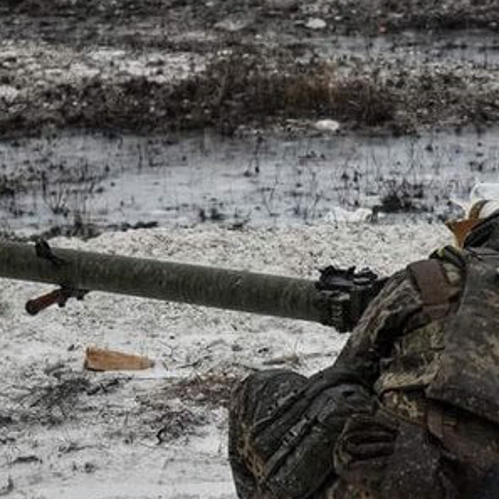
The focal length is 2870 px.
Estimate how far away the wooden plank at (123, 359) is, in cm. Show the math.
Edges: (84, 357), (154, 366)
Actual size ≈ 33.3 cm
Size in pixels = √((154 - 84)² + (366 - 357)²) = 71 px
Depth = focal length × actual size / size in pixels = 2870 × 33.3 / 71 = 1346.1 cm
